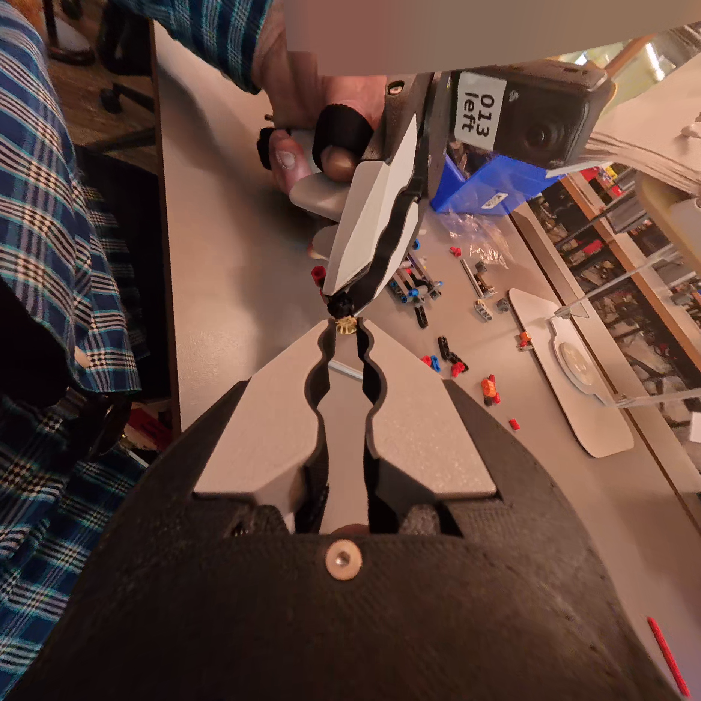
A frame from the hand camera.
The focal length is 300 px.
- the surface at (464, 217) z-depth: 44 cm.
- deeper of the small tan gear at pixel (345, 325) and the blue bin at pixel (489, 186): The blue bin.
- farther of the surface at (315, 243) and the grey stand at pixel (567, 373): The grey stand at pixel (567, 373).
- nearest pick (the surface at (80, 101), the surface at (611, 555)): The surface at (611, 555).
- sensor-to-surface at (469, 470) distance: 7 cm.
